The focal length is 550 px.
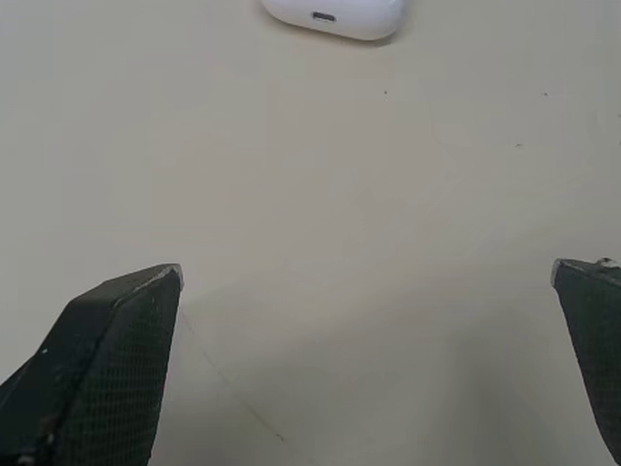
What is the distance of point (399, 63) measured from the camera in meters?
0.179

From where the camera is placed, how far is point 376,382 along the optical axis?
0.374 feet

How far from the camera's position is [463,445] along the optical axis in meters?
0.104

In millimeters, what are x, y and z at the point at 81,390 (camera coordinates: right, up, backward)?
(-26, -18, -63)

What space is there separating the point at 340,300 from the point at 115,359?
0.062 metres

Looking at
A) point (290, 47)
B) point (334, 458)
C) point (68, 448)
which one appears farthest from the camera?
point (290, 47)

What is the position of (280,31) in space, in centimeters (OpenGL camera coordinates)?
(-1.0, 6.6, -18.0)

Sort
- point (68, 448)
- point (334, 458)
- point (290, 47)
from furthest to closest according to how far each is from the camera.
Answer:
point (290, 47)
point (334, 458)
point (68, 448)

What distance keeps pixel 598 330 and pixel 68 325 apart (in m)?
0.077

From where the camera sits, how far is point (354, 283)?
4.96 inches

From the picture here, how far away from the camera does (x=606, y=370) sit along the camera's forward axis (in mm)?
79

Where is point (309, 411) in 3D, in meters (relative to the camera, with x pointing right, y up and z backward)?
(0.000, -0.036, -0.110)

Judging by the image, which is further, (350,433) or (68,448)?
(350,433)

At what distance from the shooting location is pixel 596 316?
0.084 metres

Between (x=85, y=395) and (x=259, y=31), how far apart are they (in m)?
0.143

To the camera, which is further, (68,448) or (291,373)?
(291,373)

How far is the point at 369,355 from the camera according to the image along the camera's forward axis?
117mm

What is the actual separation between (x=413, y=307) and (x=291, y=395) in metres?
0.034

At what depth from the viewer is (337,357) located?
0.117 meters

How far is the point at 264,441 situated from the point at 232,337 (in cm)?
2.2

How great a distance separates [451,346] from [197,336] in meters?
0.054

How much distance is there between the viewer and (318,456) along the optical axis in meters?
0.104

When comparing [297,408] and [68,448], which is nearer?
[68,448]
